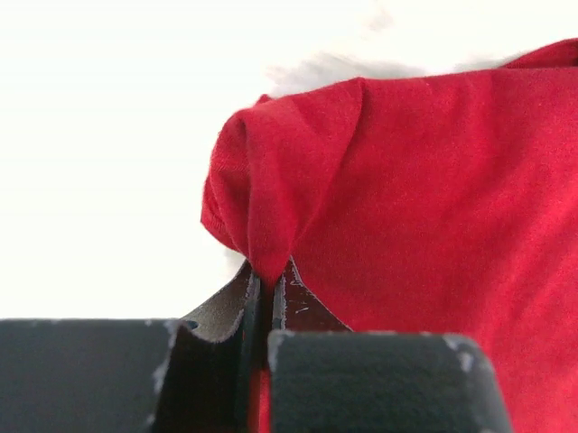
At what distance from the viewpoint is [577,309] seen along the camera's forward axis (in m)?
0.190

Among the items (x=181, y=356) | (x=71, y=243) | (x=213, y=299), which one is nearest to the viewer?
(x=181, y=356)

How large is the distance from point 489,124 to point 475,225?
0.048m

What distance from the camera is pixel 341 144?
0.148m

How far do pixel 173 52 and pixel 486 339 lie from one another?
20.8 centimetres

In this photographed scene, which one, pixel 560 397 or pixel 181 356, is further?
pixel 560 397

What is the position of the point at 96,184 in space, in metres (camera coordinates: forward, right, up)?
(0.168, -0.092, 0.016)

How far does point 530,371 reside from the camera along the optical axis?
19.6cm

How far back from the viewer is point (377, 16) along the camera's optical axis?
15.7 centimetres

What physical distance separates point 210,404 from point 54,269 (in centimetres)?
16.6

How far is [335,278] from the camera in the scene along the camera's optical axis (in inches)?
6.68

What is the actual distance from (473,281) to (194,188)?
14.6cm

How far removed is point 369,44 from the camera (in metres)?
0.160

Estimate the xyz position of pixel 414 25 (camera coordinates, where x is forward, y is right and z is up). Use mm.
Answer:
(159, 57, 88)

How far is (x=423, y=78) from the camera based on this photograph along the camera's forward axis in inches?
6.30

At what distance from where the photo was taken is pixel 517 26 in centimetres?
16.2

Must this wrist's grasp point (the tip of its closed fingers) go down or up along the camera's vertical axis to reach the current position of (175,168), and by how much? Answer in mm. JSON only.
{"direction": "up", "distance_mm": 42}

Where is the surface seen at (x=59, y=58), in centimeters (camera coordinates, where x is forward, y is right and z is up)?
(15.3, -10.0, 7.0)

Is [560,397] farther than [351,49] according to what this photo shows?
Yes

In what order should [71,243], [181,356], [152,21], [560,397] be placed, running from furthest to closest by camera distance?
[560,397] > [71,243] > [152,21] > [181,356]

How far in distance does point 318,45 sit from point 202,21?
2.04 inches

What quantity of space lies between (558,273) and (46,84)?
266mm

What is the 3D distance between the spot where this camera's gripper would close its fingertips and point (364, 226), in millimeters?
48

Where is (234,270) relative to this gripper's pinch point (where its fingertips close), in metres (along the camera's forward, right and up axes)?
(0.036, -0.022, -0.009)

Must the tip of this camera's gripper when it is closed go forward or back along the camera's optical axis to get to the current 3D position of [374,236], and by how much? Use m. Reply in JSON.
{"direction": "forward", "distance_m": 0.020}

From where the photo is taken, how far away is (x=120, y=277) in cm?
18.2

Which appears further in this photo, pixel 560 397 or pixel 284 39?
pixel 560 397
